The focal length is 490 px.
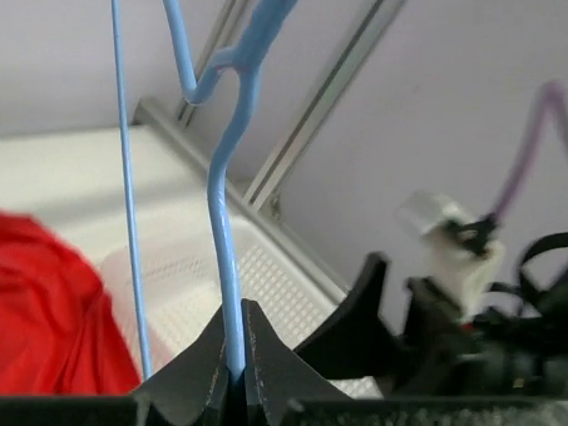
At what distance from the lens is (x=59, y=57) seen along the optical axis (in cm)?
74.9

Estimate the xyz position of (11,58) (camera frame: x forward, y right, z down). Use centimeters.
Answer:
(69.0, -39.0, -22.2)

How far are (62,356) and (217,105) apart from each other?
65.9 cm

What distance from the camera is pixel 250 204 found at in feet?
2.876

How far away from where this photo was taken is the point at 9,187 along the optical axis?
2.174 feet

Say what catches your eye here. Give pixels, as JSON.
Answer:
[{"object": "blue hanger", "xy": [222, 222]}]

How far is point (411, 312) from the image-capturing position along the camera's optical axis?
34.2 centimetres

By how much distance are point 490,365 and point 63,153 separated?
715 millimetres

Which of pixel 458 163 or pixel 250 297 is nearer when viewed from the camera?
pixel 250 297

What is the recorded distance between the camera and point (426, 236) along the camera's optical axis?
0.965ft

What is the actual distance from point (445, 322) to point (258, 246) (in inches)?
16.68

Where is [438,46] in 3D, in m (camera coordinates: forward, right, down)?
(0.756, 0.224, -0.241)

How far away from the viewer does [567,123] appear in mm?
689

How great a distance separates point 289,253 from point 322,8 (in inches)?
16.58

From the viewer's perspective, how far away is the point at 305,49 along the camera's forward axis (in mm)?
901

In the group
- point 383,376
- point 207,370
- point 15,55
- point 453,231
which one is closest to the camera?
point 207,370

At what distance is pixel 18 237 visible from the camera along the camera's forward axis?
0.585 meters

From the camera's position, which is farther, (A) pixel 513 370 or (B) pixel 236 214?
(B) pixel 236 214
